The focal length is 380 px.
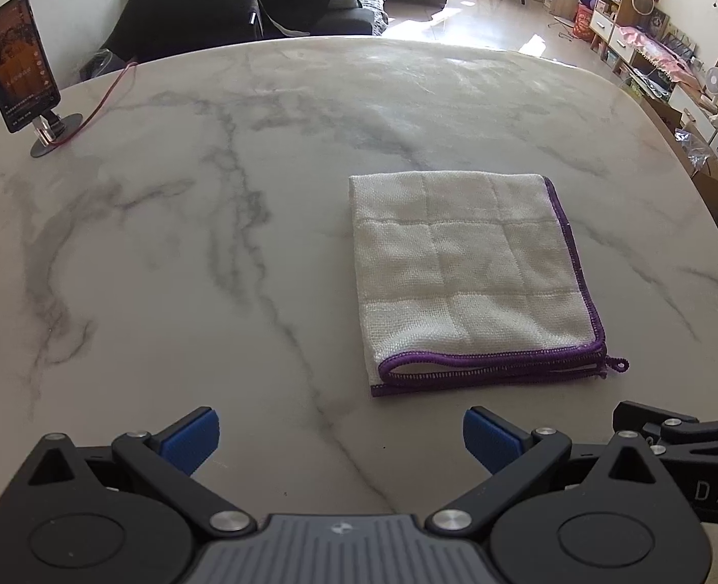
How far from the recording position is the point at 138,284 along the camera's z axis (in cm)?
21.9

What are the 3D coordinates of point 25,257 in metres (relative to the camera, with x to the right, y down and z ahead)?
(-0.291, -0.037, 0.235)

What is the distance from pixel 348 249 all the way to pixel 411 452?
0.408ft

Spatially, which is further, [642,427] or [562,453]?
[642,427]

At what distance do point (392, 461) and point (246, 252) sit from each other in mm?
151

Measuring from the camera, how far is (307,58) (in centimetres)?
37.2

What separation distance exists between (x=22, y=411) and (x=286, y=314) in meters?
0.202

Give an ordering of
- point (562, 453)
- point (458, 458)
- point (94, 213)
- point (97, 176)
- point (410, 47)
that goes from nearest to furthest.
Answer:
point (562, 453) → point (458, 458) → point (94, 213) → point (97, 176) → point (410, 47)

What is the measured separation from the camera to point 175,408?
17.9 cm

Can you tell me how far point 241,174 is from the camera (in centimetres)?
26.9

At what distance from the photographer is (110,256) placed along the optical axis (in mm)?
232

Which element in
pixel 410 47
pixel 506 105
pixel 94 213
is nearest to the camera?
pixel 94 213

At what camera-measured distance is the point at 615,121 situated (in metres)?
0.336

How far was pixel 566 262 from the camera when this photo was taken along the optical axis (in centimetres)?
21.0

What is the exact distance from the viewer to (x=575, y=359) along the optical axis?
182mm

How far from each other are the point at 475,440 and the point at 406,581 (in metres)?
0.095

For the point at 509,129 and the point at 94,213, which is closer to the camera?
the point at 94,213

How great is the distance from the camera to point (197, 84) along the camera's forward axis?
355 millimetres

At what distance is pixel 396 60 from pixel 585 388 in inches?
14.67

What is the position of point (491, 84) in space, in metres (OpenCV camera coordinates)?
(0.145, -0.226, 0.348)

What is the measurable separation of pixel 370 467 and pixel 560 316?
5.21 inches

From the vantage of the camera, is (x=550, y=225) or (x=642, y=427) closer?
(x=642, y=427)

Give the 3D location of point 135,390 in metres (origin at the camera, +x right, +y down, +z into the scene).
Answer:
(-0.128, 0.054, 0.183)
